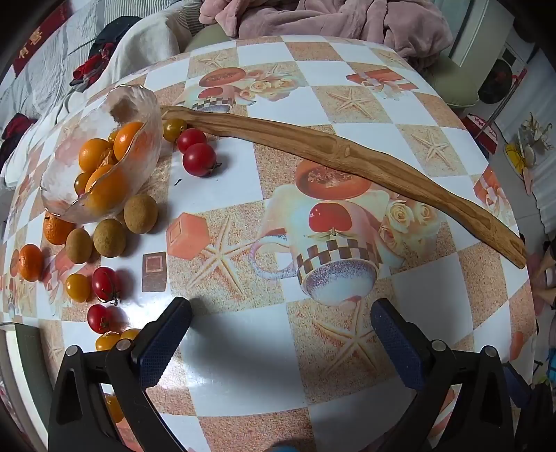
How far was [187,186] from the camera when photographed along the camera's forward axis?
0.450 ft

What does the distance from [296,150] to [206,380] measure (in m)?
0.155

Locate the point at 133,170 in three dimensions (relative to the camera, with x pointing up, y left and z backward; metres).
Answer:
(0.041, 0.091, -0.105)

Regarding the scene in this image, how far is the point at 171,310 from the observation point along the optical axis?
90 mm

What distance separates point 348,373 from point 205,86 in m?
0.278

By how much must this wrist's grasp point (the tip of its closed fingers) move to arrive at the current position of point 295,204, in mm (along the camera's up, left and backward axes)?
(55, -10, -1)

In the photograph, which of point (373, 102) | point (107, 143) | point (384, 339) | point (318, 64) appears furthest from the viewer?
point (318, 64)

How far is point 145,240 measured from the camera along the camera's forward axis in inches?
4.90

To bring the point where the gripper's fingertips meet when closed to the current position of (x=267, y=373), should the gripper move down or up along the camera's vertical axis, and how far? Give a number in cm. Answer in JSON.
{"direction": "down", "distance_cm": 3.9}

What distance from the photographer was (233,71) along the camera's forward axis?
0.187 metres

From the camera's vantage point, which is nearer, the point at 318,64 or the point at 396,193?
the point at 396,193

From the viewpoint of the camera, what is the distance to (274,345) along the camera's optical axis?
10.4 centimetres

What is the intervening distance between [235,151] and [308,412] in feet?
0.584

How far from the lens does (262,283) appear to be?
116 millimetres

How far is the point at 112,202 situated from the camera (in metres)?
0.105

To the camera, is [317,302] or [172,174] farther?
[172,174]

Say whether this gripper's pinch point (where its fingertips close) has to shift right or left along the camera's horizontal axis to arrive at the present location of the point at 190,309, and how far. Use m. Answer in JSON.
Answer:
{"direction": "left", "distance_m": 0.049}

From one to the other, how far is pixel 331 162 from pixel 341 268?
0.069 metres

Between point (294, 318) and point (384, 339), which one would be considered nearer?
point (384, 339)

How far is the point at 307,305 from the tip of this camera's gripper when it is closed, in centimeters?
2.4

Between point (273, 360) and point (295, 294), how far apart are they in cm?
3.9

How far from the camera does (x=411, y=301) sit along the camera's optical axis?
0.364ft

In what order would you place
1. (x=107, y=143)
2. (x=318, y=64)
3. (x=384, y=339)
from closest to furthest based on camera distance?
(x=384, y=339) < (x=107, y=143) < (x=318, y=64)

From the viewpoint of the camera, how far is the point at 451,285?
0.369ft

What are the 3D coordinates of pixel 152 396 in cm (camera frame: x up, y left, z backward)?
(-10.2, 8.1, -9.0)

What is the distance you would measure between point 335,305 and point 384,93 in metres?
0.223

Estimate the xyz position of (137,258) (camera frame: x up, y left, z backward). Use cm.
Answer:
(-1.4, 9.6, -12.0)
